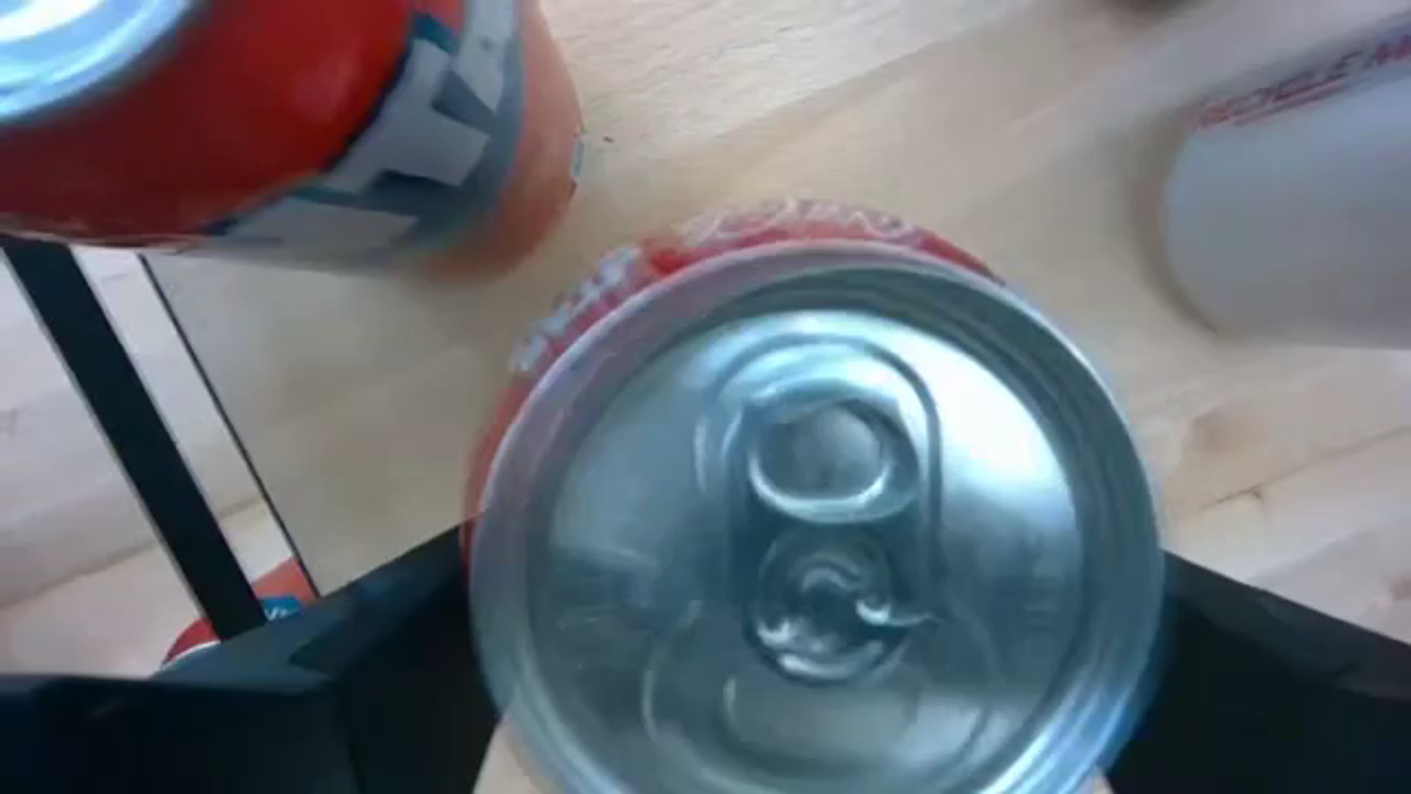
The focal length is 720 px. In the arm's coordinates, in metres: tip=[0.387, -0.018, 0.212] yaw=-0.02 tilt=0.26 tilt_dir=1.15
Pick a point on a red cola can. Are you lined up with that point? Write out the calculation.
Red cola can: at (816, 530)
Spot straight below the gripper: (777, 528)
Error right in the picture ≈ -0.004 m
Error up in the picture ≈ 0.011 m
Picture right, in the arm's axes = (cos(yaw), sin(yaw)) = (cos(-0.02), sin(-0.02)) = (1.000, -0.020)
Picture up, in the arm's axes = (-sin(yaw), cos(yaw)) = (0.020, 1.000)
Move = error right * picture right + error up * picture up = -0.004 * (1.000, -0.020) + 0.011 * (0.020, 1.000) = (-0.004, 0.011) m
Target = tip + move = (0.387, -0.018) + (-0.004, 0.011) = (0.383, -0.007) m
Distance to move = sqrt((-0.004)^2 + 0.011^2) = 0.012 m
Lined up (within 0.02 m)? 0.012 < 0.02, so yes
